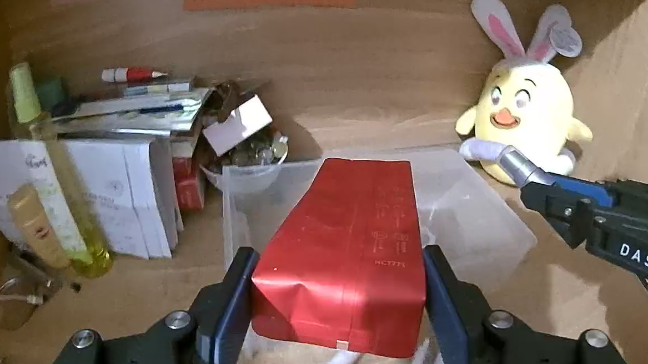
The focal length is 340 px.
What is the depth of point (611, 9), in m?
0.32
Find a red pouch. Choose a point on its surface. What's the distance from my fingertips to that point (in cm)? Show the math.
Where the fingertips would meet: at (339, 256), depth ~ 13.1 cm
Red pouch: at (338, 275), depth ~ 9.7 cm
Forward = object depth - fingertip depth = 9.7 - 13.1 = -3.4 cm
Right of the fingertips ~ 0.0 cm
Down from the fingertips ~ -0.3 cm
Distance = sqrt(forward**2 + right**2 + down**2) = sqrt((-3.4)**2 + 0.0**2 + (-0.3)**2) = 3.4 cm
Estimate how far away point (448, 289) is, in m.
0.09
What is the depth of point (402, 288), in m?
0.09
